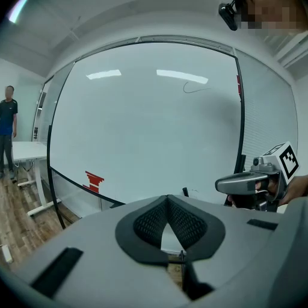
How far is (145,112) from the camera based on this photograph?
1.148ft

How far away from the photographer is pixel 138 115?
355 millimetres

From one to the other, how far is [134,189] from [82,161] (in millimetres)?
316

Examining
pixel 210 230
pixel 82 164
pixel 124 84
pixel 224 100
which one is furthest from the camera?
pixel 82 164

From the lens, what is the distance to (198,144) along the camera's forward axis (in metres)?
0.320

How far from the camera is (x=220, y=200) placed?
311 millimetres

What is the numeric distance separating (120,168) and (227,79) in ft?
2.119

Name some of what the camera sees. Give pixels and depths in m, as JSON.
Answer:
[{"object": "marker", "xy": [185, 192], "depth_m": 0.335}]

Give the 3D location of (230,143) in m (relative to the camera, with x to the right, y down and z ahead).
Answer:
(0.310, -0.043, 0.293)

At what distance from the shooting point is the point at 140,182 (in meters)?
0.369

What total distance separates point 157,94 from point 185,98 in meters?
0.116

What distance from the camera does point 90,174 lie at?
0.416m

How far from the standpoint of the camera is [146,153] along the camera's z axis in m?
0.358

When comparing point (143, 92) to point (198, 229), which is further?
point (143, 92)

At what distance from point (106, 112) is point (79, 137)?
0.208m

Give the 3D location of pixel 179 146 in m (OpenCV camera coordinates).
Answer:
(0.097, -0.029, 0.333)

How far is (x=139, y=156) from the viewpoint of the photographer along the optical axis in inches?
14.31

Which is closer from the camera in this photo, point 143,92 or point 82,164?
point 143,92
